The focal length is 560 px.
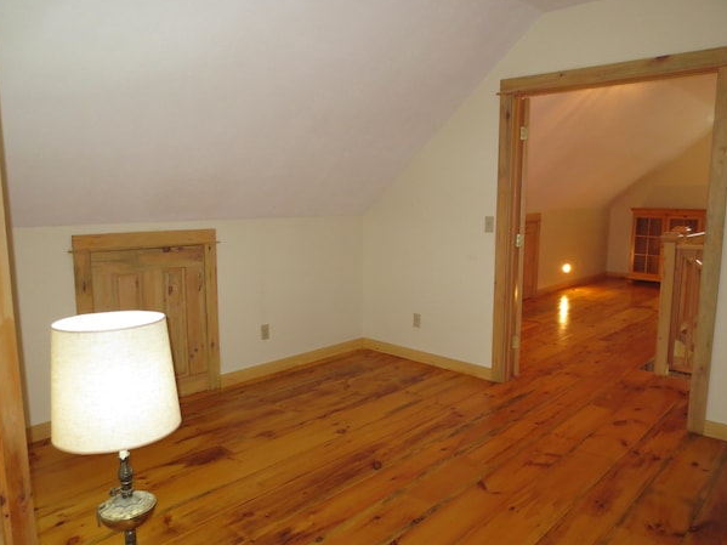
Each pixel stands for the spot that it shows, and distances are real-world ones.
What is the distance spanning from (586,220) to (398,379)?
5.18 meters

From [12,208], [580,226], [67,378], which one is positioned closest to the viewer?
[67,378]

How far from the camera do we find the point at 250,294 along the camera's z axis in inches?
156

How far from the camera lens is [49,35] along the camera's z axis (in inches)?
80.5

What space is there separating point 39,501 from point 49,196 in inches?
55.7

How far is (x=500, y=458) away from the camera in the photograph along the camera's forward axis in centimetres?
282

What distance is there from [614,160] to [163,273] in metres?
5.45

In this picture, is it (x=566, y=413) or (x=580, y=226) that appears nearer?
(x=566, y=413)

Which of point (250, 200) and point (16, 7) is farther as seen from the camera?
point (250, 200)

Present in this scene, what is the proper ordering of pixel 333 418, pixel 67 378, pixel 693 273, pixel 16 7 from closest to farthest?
pixel 67 378 → pixel 16 7 → pixel 333 418 → pixel 693 273

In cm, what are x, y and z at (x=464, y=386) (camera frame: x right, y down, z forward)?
(70, 79, 387)

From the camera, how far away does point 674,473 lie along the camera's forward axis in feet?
8.69

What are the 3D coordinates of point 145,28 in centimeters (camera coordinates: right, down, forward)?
(-85, -95, 222)

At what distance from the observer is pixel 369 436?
3.09 metres

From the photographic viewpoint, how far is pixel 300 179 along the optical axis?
3767 mm

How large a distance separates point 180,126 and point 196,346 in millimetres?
1510

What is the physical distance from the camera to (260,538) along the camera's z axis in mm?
2175

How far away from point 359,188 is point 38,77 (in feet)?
8.04

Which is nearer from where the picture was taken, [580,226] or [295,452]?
[295,452]

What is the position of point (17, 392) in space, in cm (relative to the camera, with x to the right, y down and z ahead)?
(-87, 30, 142)

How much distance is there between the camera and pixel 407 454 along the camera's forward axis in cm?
287

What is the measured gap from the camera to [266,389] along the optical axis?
3835mm

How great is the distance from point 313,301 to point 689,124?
5116mm
